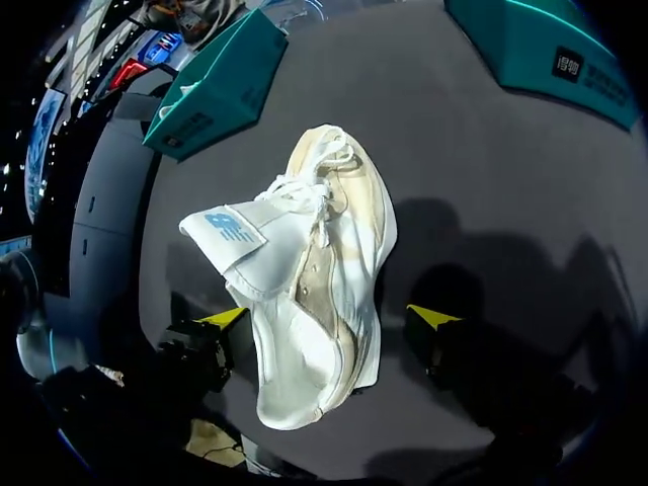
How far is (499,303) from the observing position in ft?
0.49

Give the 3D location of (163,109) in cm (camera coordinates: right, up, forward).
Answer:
(-42.9, 32.1, 36.3)

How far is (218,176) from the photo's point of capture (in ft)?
1.23

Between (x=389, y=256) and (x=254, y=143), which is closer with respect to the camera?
(x=389, y=256)

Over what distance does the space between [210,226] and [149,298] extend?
69.9cm

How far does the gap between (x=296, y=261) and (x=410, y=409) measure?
0.691 ft

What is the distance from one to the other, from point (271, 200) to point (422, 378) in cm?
21.6

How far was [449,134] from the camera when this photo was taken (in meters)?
0.20

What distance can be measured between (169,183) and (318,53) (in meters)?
0.55

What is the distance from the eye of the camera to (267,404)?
115 mm

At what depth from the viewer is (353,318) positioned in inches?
5.46

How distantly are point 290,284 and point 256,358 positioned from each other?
0.760ft

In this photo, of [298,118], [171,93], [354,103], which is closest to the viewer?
[354,103]

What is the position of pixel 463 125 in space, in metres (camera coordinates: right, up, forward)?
(0.155, 0.124, 0.189)

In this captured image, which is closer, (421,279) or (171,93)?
(421,279)

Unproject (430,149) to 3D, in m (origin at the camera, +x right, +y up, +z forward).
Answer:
(0.112, 0.092, 0.204)

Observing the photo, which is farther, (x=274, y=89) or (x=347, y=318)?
(x=274, y=89)

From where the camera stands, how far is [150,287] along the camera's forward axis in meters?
0.50

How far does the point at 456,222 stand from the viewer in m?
0.18

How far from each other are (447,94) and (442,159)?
0.335 ft

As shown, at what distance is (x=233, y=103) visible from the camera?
29.9 centimetres

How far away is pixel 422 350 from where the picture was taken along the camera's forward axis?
0.08 meters

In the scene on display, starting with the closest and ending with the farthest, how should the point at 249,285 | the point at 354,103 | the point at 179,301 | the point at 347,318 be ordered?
the point at 249,285 → the point at 347,318 → the point at 354,103 → the point at 179,301
